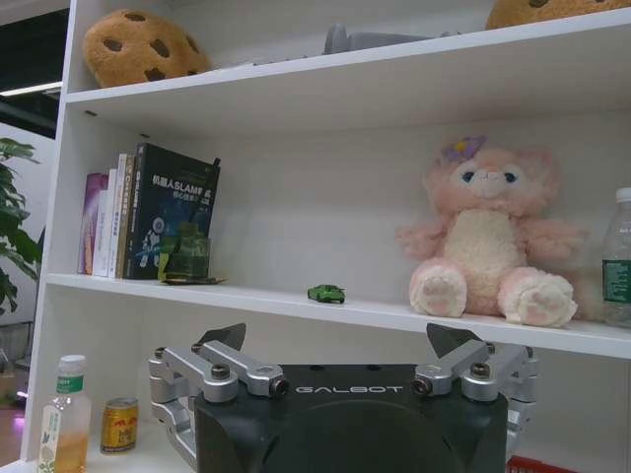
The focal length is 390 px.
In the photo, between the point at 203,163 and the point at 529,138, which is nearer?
the point at 529,138

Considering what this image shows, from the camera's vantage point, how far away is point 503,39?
43.8 cm

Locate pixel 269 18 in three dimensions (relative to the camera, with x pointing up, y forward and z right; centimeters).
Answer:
(49.4, 85.1, -10.2)

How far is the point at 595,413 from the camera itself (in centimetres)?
57.4

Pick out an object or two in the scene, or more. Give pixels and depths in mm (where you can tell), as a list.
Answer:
- clear green-capped bottle (66,413)
- tiny green toy car (326,293): 541 mm

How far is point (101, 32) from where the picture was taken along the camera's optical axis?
713mm

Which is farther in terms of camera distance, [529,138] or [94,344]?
[94,344]

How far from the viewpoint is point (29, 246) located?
91.61 inches

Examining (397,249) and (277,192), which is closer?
(397,249)

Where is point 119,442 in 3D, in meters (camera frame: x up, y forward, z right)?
(-0.389, 0.740, -0.378)

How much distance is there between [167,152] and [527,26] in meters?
0.616

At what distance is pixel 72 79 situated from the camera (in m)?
0.738

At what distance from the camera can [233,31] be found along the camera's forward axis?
0.889 metres

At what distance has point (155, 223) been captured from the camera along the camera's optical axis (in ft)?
2.417

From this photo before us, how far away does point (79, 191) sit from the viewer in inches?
29.94

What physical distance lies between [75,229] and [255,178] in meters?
0.368

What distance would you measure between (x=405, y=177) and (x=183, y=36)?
1.845 ft

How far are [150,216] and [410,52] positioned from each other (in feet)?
1.739
